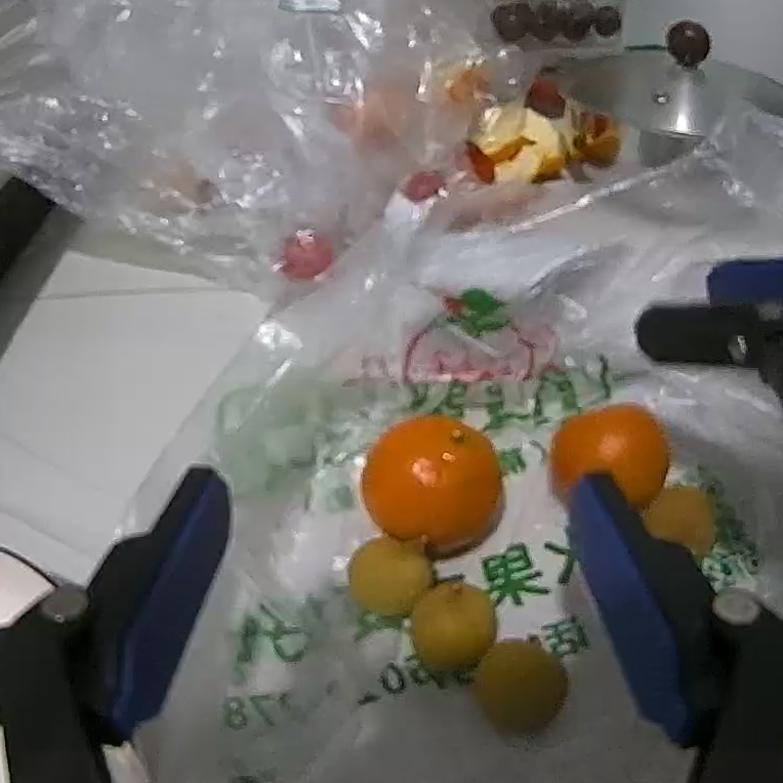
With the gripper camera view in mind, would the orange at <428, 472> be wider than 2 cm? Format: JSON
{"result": true}

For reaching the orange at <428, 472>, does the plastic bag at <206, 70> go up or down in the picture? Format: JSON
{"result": "down"}

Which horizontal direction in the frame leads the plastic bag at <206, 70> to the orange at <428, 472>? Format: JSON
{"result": "right"}

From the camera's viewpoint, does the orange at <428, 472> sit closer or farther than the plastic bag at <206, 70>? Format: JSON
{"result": "closer"}

